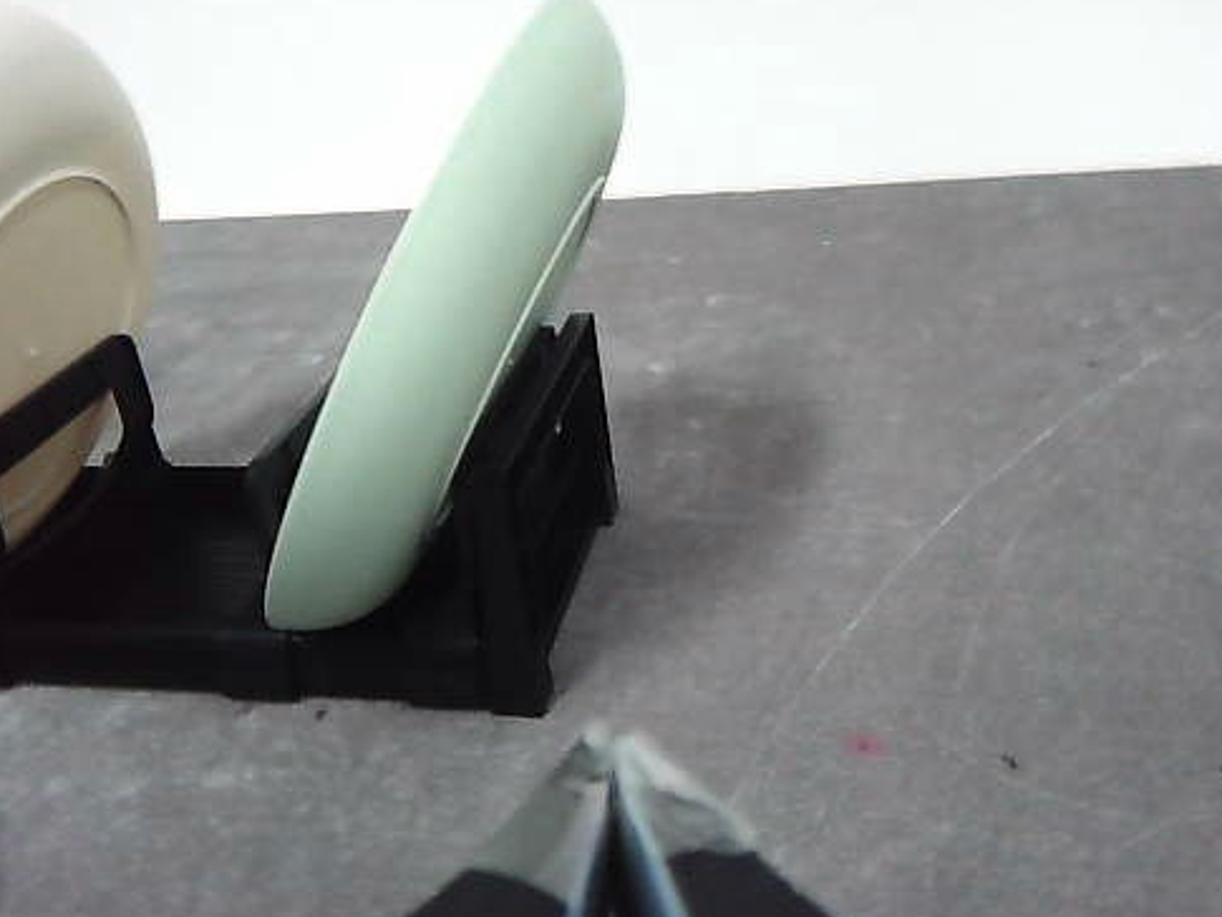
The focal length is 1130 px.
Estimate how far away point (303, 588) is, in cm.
27.7
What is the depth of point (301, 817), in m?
0.30
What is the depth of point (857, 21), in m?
0.68
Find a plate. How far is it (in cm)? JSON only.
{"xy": [479, 260], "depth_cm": 24.3}
